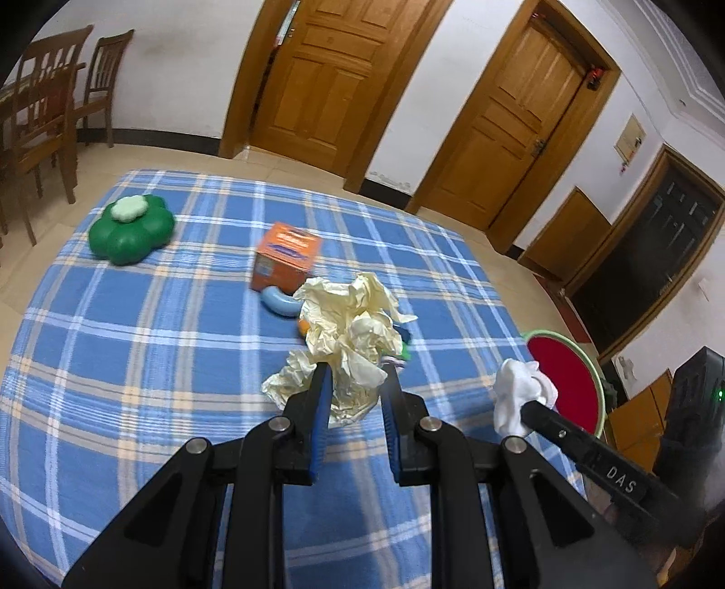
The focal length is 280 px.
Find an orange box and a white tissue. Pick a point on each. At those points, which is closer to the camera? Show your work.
Orange box: at (288, 250), depth ≈ 20.8 cm
White tissue: at (519, 383), depth ≈ 15.8 cm
Depths: 15.8 < 20.8
Closer to the camera: white tissue
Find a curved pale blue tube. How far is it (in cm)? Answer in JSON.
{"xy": [280, 303], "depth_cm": 21.1}
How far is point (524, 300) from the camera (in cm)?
173.8
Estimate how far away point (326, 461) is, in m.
0.156
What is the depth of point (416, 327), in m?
0.271
